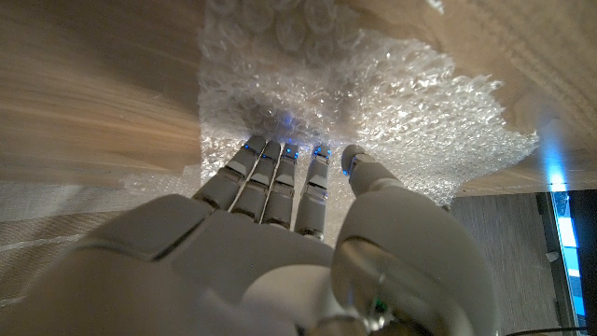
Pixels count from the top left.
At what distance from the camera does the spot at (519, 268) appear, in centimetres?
147.8 cm or so.
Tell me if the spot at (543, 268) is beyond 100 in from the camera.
Nope
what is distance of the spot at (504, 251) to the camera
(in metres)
I'd estimate 1.532 m.
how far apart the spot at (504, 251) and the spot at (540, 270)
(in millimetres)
My estimate is 203 mm.
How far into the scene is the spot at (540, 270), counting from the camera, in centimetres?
About 143.6 cm from the camera.
